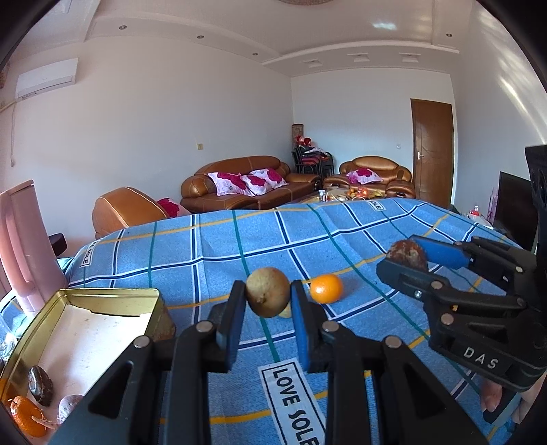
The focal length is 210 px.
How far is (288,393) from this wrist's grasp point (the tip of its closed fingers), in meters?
0.098

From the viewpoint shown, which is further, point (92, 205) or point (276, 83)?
point (276, 83)

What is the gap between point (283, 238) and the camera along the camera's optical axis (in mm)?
350

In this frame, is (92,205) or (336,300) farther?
(92,205)

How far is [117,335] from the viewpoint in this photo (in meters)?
0.180

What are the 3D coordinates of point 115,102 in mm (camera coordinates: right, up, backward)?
(-1717, 1484, -1536)

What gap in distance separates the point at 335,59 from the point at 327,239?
13.949 feet

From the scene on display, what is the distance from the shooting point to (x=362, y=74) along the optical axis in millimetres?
2962

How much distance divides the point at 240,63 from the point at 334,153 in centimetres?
257.5

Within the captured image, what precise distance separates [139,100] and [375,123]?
397.0cm

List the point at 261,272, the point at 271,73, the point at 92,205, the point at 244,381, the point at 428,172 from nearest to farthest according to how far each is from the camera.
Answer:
the point at 261,272 < the point at 244,381 < the point at 92,205 < the point at 428,172 < the point at 271,73

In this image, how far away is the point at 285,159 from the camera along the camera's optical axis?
4173 mm

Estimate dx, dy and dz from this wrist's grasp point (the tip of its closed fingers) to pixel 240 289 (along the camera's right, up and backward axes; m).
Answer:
(-0.014, 0.005, 0.023)

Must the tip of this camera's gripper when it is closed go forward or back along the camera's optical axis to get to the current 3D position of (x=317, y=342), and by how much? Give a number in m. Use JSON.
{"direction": "back", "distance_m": 0.059}

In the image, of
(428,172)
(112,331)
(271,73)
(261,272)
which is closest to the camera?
(261,272)

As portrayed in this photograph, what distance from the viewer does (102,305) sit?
0.203 m

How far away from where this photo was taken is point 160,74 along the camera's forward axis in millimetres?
1820

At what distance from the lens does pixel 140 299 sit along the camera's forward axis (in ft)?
0.669

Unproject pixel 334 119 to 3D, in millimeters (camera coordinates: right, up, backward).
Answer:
(1386, 2353, -3680)

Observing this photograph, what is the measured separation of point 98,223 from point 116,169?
90.3 centimetres

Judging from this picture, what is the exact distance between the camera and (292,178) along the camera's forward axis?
11.112 feet

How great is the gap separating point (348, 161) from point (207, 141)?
2546mm

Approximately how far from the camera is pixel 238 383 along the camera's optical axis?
14.8 centimetres

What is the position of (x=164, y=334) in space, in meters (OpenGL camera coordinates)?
(-0.105, -0.103, -0.178)

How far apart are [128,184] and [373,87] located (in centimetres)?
446.5

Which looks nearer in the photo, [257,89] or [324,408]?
[324,408]

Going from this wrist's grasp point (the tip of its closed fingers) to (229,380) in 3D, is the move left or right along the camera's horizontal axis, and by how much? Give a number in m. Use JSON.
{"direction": "left", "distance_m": 0.033}
